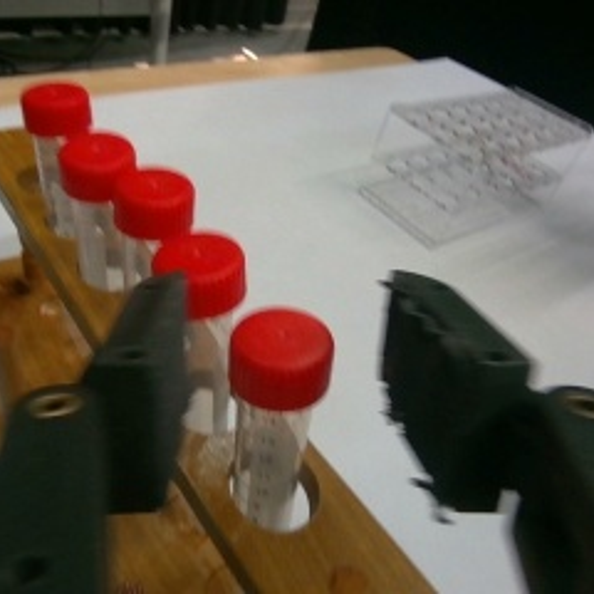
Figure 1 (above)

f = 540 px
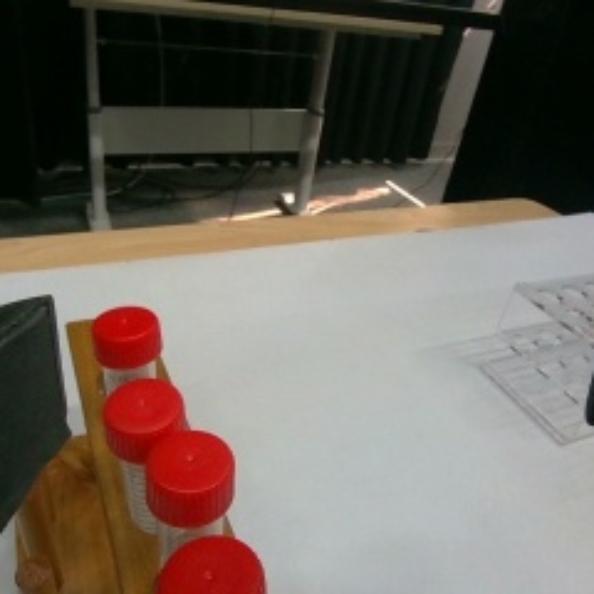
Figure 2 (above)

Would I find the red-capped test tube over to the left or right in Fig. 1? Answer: left
